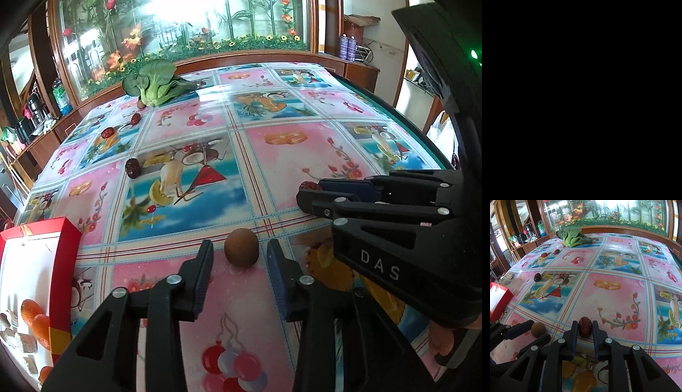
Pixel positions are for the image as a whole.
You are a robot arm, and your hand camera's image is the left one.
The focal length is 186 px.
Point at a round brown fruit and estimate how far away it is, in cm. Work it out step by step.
Pixel: (241, 251)
Edges: (241, 227), (241, 269)
Apparent size = 269 - 227 = 42 px
True size ≈ 2.7 cm
Distance from the camera = focal length × true size / apparent size = 186 × 2.7 / 42 = 12.0 cm
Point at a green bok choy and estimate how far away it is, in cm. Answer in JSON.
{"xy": [157, 82], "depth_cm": 29.7}
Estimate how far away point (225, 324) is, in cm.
9.8
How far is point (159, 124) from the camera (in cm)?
27.2
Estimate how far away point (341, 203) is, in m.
0.091
